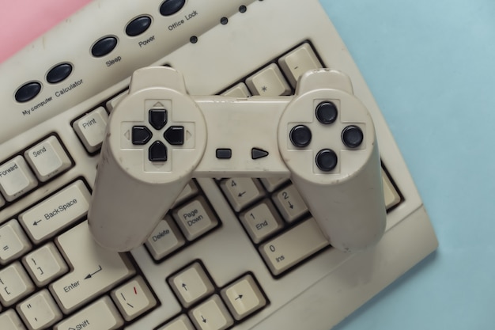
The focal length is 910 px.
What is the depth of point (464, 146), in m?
0.498
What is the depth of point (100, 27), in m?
0.454
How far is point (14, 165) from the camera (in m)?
0.451
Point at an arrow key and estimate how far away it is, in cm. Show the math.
Pixel: (191, 284)
Opposite edges: (175, 292), (208, 277)
Size in the image = √((208 - 175)² + (292 - 277)²) = 36 px
True size ≈ 1.8 cm
Distance from the camera = focal length · true size / size in the image = 910 · 1.8 / 36 = 45.5 cm
